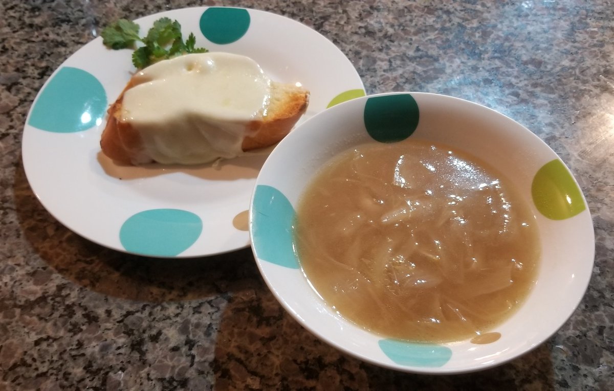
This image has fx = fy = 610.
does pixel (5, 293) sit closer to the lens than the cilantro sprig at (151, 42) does yep
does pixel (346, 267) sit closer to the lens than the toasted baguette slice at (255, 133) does yep
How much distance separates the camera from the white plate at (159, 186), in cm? 37.0 centimeters
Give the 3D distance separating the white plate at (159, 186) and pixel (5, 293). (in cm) 10.3 centimeters
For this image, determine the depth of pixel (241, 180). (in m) 0.371 meters
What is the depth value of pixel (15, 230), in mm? 351 millimeters
